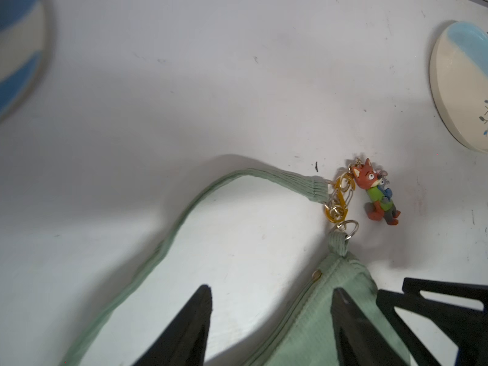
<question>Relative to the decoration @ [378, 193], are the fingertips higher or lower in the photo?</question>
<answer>lower</answer>
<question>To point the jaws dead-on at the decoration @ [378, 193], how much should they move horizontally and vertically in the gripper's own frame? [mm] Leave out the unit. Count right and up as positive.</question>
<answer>[120, -31]</answer>
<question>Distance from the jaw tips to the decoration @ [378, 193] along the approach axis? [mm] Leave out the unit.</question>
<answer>139</answer>
